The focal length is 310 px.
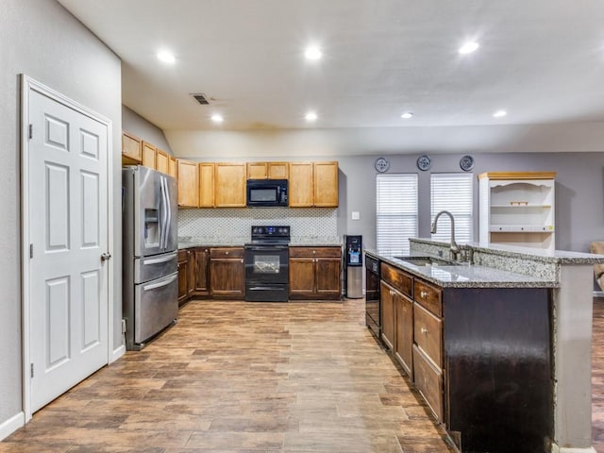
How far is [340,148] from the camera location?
5418mm

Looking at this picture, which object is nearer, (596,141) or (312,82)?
(312,82)

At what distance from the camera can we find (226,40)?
8.57 ft

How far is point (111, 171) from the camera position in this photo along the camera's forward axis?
9.05ft

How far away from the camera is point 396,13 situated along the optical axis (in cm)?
227

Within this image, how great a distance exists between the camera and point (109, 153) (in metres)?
2.74

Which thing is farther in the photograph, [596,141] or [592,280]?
[596,141]

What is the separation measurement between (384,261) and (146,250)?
236 cm

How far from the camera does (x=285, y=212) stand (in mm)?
5617

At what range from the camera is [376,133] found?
5090mm

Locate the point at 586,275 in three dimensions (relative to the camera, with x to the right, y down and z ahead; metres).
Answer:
(1.43, 0.24, 1.57)

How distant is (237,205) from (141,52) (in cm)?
287

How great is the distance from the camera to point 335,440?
1761 mm

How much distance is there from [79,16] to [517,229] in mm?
6138

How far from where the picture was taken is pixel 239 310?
14.6 feet

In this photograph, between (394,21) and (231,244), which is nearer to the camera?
(394,21)

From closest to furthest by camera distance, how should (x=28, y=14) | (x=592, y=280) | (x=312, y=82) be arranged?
(x=592, y=280) < (x=28, y=14) < (x=312, y=82)

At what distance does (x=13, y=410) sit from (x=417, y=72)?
163 inches

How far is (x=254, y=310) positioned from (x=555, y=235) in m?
5.21

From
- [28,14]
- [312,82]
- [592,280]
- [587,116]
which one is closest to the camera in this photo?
[592,280]

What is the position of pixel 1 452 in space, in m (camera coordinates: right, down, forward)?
(-1.61, 1.21, 1.67)

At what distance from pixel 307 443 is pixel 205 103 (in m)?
3.79

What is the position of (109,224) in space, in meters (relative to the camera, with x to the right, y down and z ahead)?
(-1.68, -0.02, 2.72)
